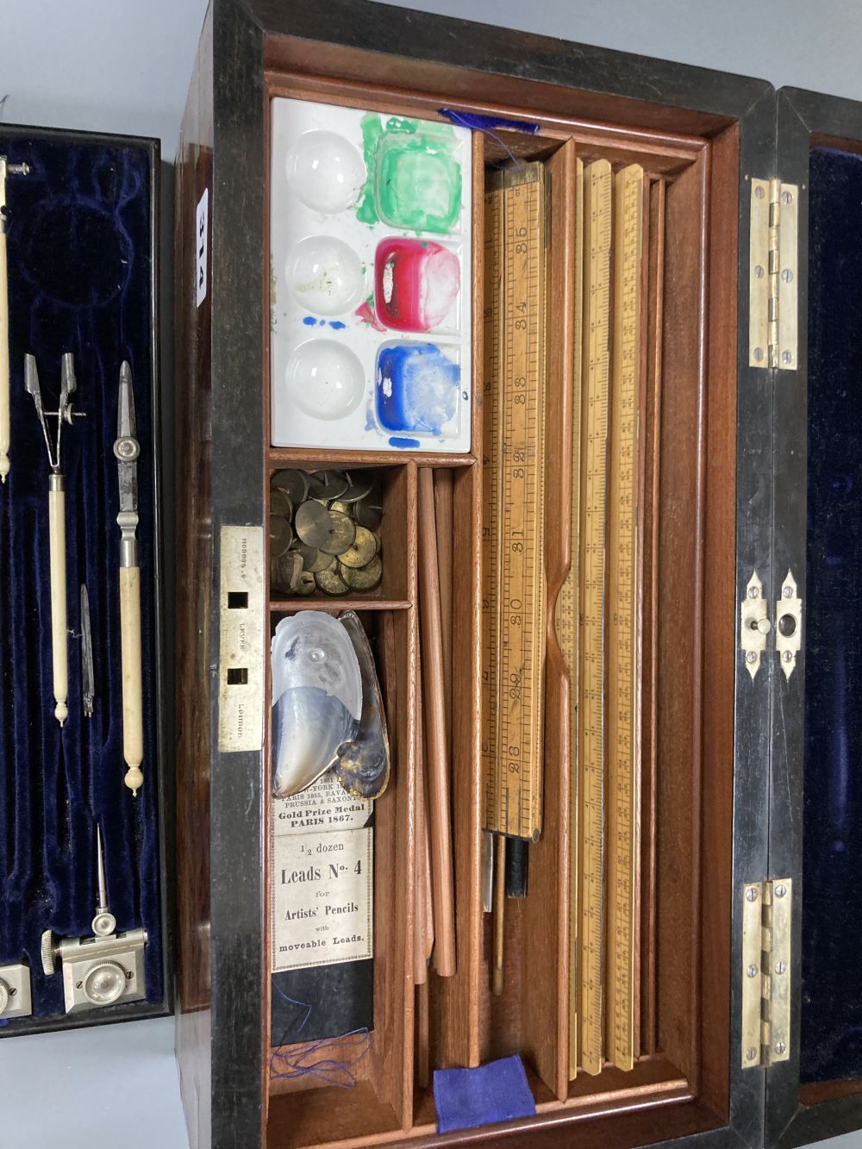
<question>Judging by the image, how wide do you think the white porcelain palette is? Use inches.</question>
<answer>2.5</answer>
<question>What would the white porcelain palette measure tip to tip? Use inches.</question>
<answer>4.3</answer>
<question>Figure out the length of the ivory handled instrument seen at (128,583). Use inches.</question>
<answer>6.2</answer>
<question>Find the distance between the white porcelain palette and the camera. Use inches.</question>
<answer>16.7</answer>
